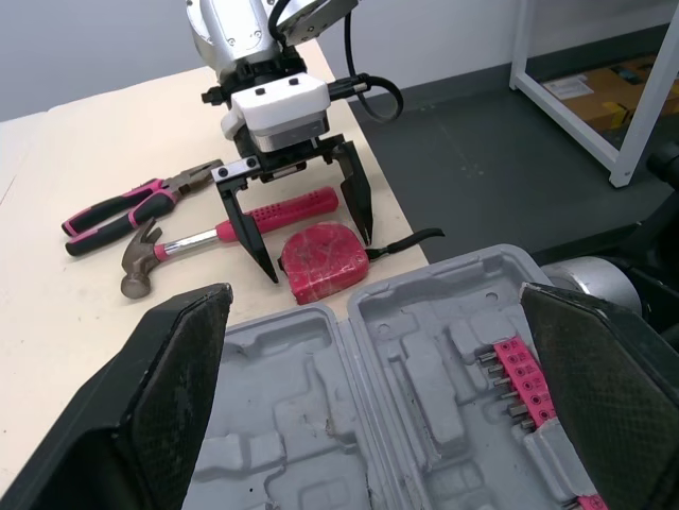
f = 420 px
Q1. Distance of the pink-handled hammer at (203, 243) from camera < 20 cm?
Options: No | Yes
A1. No

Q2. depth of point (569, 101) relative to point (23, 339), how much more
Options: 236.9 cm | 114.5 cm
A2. 114.5 cm

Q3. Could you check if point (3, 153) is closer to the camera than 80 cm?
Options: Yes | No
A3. Yes

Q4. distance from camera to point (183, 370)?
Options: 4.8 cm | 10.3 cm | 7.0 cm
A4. 7.0 cm

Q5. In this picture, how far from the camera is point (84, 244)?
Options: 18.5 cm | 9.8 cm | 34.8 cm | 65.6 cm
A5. 34.8 cm

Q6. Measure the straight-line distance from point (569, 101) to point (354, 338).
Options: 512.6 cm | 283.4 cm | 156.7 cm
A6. 156.7 cm

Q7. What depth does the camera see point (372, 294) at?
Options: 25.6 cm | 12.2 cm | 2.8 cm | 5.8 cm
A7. 25.6 cm

